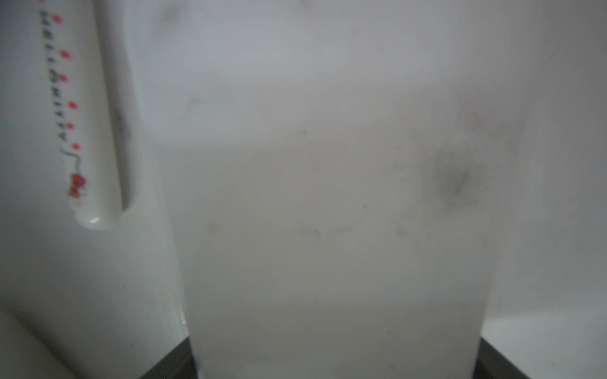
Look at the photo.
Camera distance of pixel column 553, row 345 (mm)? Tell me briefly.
It's about 103 mm away.
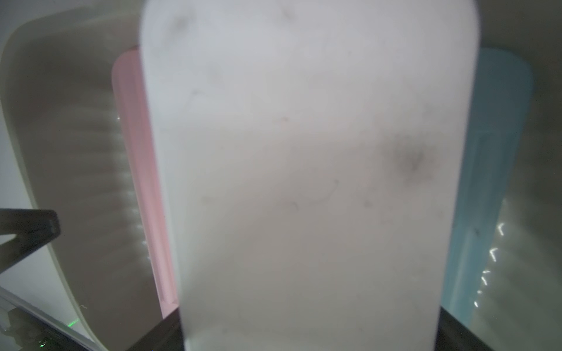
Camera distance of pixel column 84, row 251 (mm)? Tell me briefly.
It's about 180 mm away.
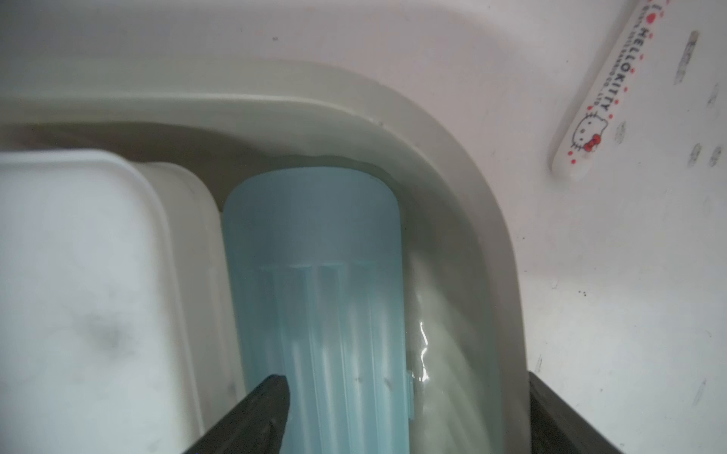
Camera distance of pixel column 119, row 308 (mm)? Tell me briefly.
It's about 67 mm away.
